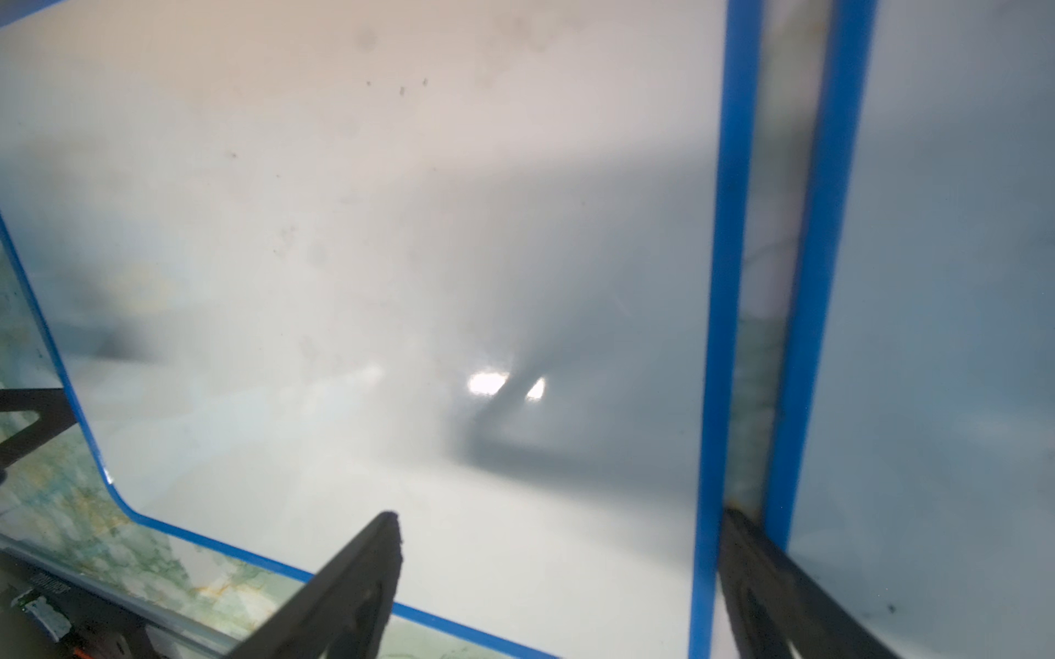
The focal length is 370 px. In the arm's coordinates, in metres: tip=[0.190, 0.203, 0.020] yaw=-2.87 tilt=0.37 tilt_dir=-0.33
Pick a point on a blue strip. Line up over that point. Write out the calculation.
Blue strip: pixel (786, 449)
Where the gripper would land: (561, 492)
Error right in the image: about 0.055 m
Error up in the image: about 0.023 m
Image right, in the arm's axes = (cos(yaw), sin(yaw)) = (cos(-2.87), sin(-2.87)) = (-0.963, -0.268)
Image up, in the arm's axes = (-sin(yaw), cos(yaw)) = (0.268, -0.963)
Move = error right * image right + error up * image up = 0.055 * (-0.963, -0.268) + 0.023 * (0.268, -0.963) = (-0.047, -0.037) m
Target = tip + move = (0.190, 0.203) + (-0.047, -0.037) = (0.143, 0.166) m
Distance to move = sqrt((-0.047)^2 + (-0.037)^2) = 0.060 m
Lined up before the move (within 0.02 m)? 0.060 >= 0.02, so no
